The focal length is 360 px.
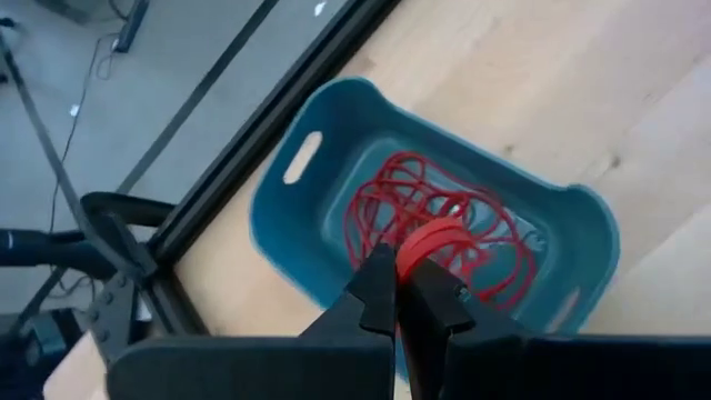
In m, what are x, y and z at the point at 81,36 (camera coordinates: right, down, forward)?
(-1.558, -0.944, 2.003)

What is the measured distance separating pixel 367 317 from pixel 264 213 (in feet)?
0.474

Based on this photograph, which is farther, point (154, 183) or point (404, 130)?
point (154, 183)

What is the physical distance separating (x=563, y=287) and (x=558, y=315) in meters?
0.015

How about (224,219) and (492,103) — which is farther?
(224,219)

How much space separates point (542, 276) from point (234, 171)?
212 mm

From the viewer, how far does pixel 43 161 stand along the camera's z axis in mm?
1958

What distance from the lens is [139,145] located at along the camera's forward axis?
5.407 feet

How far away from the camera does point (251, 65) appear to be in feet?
4.754

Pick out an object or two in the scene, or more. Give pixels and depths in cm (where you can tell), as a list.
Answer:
- red rubber band [431, 240]
- darker blue basket [291, 227]: 21.3 cm

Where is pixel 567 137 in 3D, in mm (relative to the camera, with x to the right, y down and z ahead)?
(113, -36, 194)

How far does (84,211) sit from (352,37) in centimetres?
23.7

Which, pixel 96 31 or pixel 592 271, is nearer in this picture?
pixel 592 271

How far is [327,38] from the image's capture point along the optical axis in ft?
0.820

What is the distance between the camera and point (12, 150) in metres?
2.110

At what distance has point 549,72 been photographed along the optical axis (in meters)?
0.203

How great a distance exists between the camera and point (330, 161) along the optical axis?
22.6cm

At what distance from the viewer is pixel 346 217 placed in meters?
0.234
